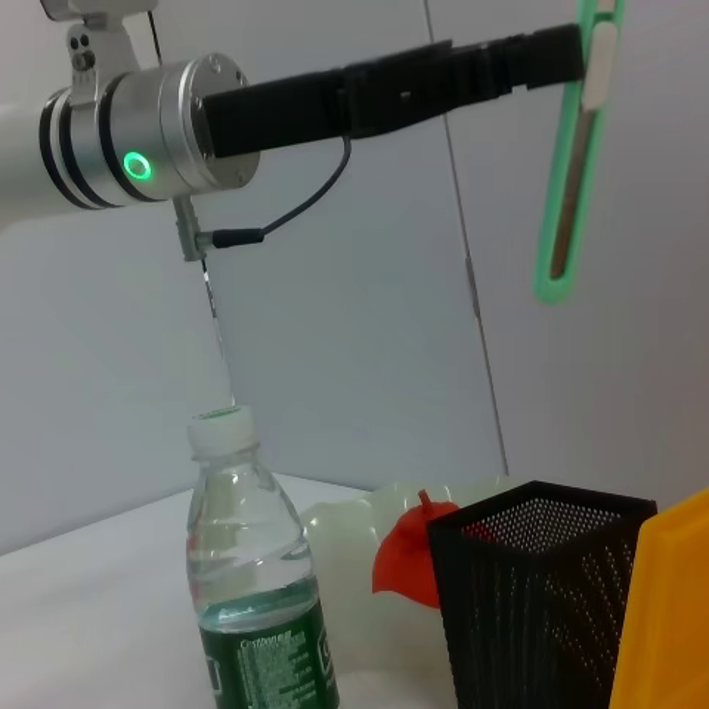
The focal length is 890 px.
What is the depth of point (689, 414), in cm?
56.8
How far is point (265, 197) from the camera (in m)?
0.90
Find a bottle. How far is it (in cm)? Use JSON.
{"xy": [251, 579], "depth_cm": 40.7}
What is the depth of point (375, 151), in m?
0.75
